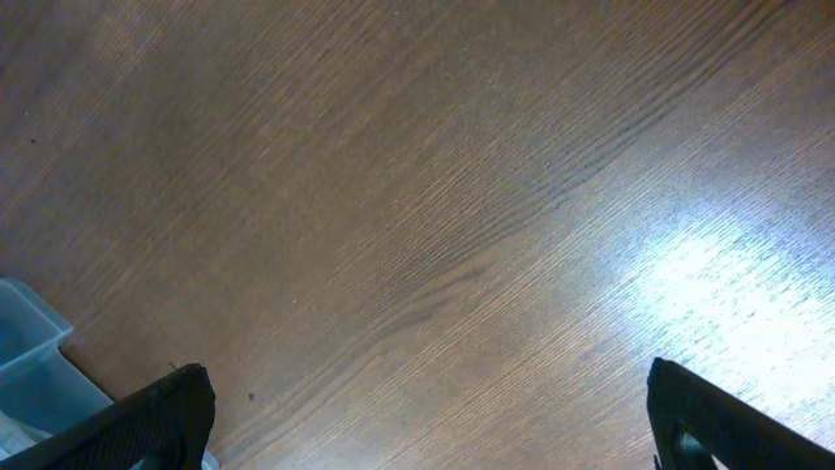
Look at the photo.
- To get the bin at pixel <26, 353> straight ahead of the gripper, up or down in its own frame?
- down
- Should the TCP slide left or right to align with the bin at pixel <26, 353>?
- left
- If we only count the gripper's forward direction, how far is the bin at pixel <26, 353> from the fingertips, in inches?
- ~7.3 in
